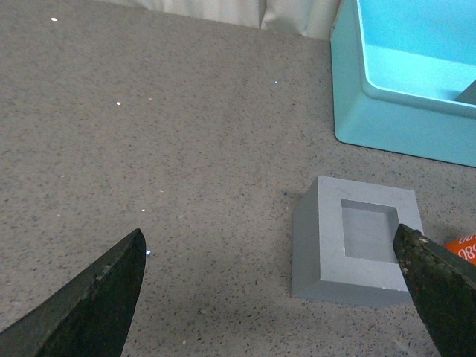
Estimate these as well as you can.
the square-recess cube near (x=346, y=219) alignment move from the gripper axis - right by 8 cm, down by 9 cm
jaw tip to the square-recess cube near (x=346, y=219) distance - 17 cm
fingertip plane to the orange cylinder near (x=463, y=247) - 14 cm
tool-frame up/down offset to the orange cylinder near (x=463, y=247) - down by 13 cm
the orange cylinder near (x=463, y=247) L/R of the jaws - right
